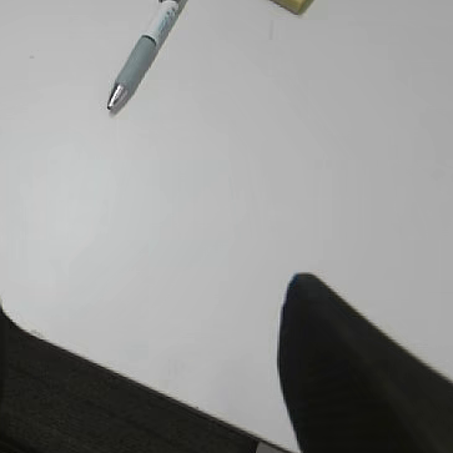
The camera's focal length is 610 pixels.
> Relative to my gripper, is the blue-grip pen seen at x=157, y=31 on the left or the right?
right
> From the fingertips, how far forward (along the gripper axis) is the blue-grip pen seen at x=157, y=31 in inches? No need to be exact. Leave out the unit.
12
